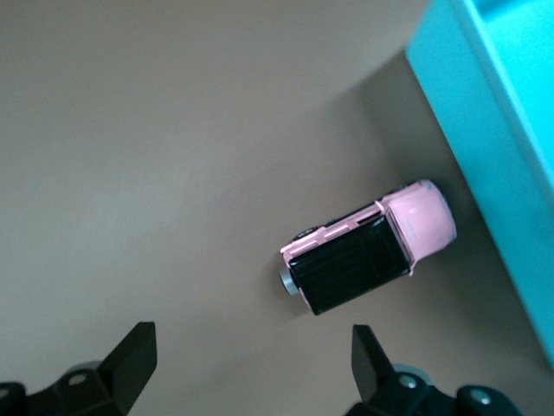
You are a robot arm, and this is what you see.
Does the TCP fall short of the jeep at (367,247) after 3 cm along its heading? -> yes
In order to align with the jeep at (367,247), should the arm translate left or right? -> Right for the jeep at (367,247).
